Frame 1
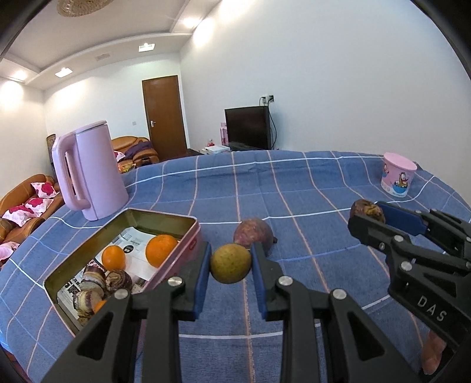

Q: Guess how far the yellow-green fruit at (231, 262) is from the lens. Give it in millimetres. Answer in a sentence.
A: It's 100 mm away.
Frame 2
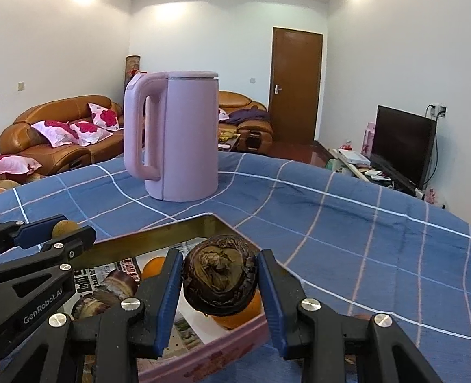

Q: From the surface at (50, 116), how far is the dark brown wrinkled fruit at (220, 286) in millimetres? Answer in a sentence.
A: They're about 2779 mm apart.
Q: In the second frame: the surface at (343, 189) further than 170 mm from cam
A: yes
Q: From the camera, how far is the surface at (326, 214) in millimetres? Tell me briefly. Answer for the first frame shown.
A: 278 mm, roughly.
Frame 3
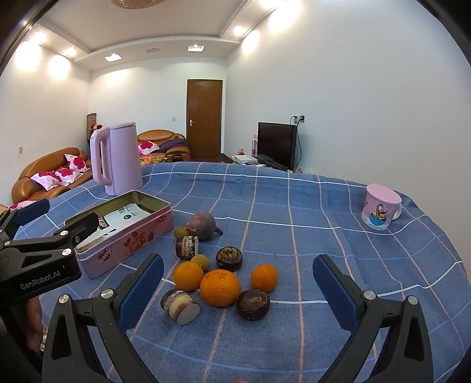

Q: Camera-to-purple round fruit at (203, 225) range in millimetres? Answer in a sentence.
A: It's 284 mm away.
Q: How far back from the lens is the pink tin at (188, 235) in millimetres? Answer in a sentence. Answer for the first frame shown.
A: The depth is 195 mm.
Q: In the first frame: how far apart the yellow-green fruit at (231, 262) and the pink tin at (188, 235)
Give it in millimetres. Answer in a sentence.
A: It's about 107 mm.
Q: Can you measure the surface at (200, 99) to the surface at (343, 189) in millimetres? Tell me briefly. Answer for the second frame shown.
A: Around 264 mm.
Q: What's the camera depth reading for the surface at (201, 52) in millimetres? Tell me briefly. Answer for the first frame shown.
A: 2283 mm.
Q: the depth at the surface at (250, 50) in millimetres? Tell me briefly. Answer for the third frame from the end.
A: Estimated at 1422 mm.
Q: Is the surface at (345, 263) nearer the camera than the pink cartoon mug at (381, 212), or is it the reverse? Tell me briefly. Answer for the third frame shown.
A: Closer: the surface at (345, 263)
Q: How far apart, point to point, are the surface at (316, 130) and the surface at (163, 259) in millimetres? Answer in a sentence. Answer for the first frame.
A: That's roughly 1420 mm.
